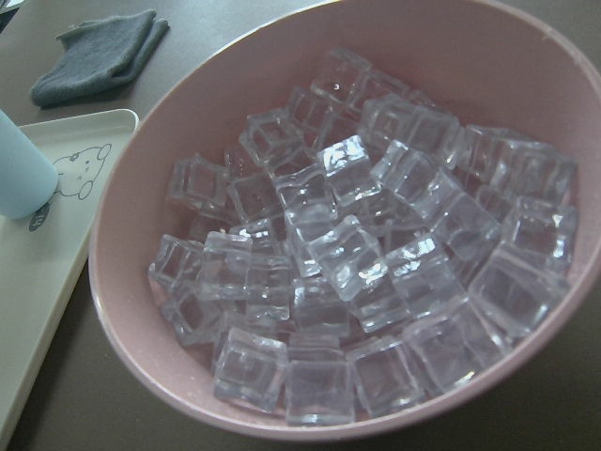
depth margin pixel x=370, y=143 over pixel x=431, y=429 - 3.3cm
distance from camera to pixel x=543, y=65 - 16.9cm
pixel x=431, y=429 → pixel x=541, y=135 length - 13.4cm
